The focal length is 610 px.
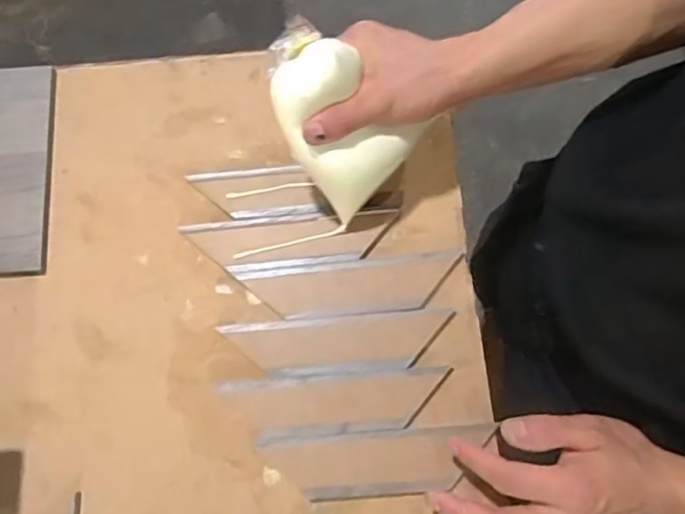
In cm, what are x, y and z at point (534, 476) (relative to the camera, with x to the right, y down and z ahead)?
(12.5, 14.3, 39.9)

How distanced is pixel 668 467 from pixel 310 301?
27.8 cm

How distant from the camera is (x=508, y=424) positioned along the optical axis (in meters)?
0.407

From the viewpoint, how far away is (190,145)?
0.545m

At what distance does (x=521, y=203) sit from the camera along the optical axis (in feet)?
2.150

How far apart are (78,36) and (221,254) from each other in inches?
52.87

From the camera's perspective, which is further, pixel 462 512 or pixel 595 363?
pixel 595 363

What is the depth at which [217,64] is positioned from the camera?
22.60 inches

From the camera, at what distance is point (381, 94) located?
0.429m

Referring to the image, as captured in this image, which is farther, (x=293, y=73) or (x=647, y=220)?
(x=293, y=73)

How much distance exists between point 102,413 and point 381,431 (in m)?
0.221

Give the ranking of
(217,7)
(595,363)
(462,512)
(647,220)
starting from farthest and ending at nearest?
1. (217,7)
2. (595,363)
3. (462,512)
4. (647,220)

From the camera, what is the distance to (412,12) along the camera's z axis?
65.10 inches

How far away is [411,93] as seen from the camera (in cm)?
43.1

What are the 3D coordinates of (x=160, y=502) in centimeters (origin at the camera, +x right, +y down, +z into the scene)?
(-13.8, 18.6, 46.0)

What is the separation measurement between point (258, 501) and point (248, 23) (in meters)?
1.453

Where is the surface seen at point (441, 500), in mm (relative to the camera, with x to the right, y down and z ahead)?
(67, 166, 418)

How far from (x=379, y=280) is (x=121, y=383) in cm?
22.4

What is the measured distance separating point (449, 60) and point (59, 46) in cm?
146.1

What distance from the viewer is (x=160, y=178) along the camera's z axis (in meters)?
0.539

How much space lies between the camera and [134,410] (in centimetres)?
48.3

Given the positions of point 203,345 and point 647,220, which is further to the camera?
point 203,345

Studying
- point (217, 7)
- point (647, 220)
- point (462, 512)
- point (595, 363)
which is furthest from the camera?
point (217, 7)
